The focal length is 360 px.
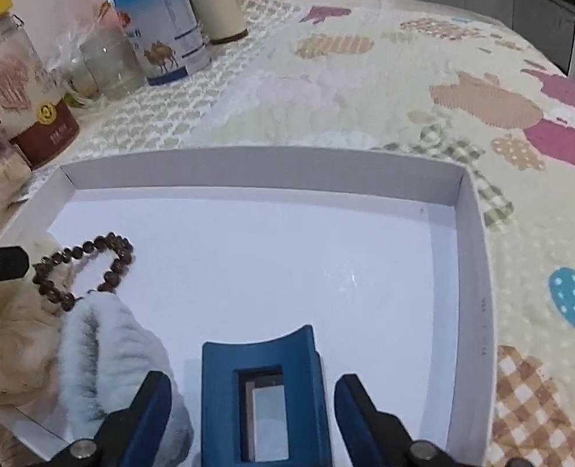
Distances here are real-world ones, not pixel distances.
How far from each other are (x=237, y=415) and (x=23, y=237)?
254mm

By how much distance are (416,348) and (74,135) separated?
0.473 metres

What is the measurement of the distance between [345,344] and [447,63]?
0.379m

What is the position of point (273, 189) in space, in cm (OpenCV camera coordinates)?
(-1.0, -3.0, 24.4)

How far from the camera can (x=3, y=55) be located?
28.0cm

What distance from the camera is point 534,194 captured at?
21.3 cm

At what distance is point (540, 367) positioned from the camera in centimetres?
13.6

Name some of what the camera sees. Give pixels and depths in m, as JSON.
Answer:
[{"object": "tray floor", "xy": [265, 252], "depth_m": 0.207}, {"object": "pale blue fluffy scrunchie", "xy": [114, 349], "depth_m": 0.128}]

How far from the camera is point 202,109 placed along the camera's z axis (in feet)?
1.179

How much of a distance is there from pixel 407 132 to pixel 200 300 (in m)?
0.210

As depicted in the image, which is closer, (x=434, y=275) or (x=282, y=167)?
(x=434, y=275)

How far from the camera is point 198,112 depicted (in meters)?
0.355

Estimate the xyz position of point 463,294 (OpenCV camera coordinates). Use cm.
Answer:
(9.1, 2.8, 16.5)

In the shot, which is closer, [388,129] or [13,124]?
[388,129]

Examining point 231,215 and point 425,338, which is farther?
point 231,215

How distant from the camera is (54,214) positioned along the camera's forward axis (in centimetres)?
27.8

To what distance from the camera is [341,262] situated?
0.637ft

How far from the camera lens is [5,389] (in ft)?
0.451
